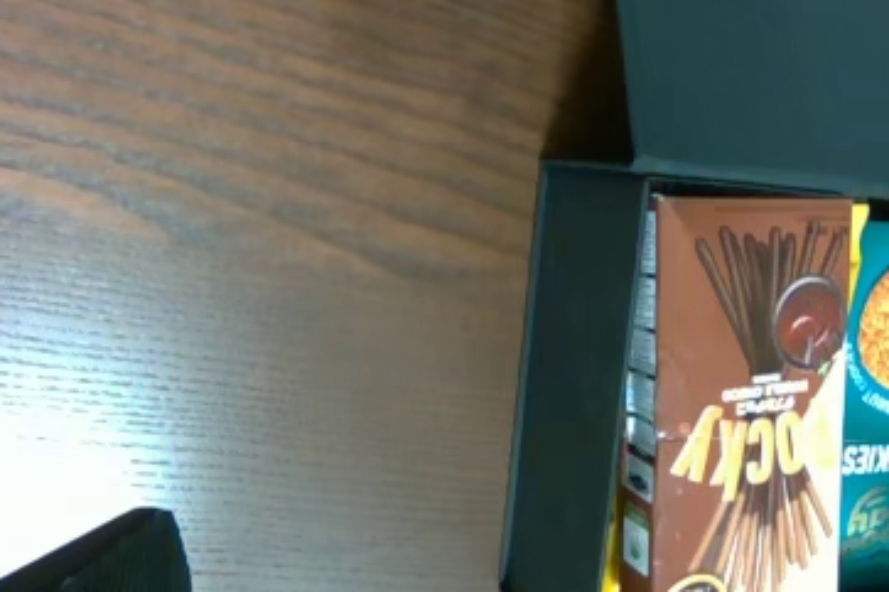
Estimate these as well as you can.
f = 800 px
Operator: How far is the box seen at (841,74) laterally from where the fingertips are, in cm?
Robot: 10.3 cm right.
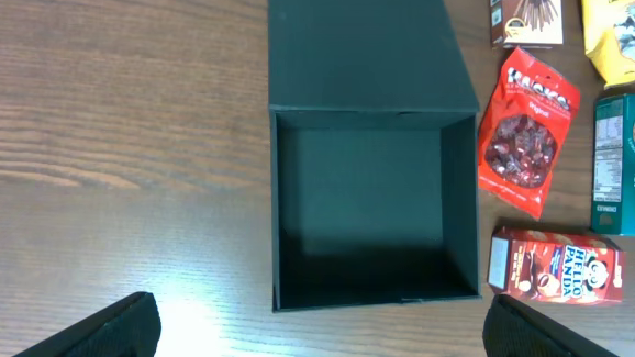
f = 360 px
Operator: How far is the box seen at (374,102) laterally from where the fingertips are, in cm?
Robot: 5.2 cm right.
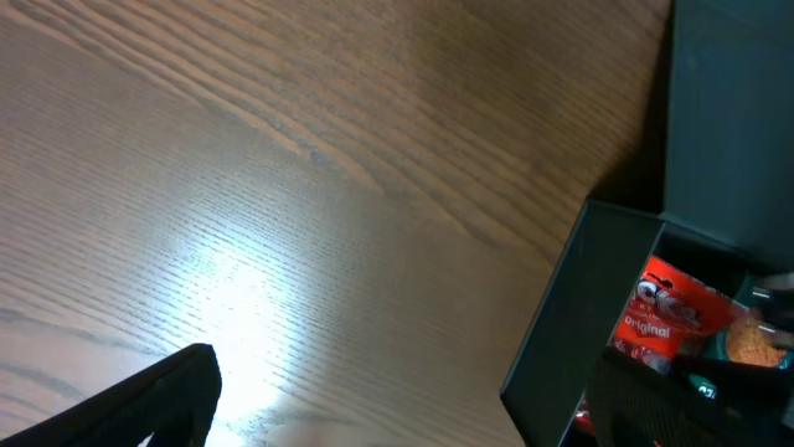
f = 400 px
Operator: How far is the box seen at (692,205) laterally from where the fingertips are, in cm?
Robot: 18.0 cm right.
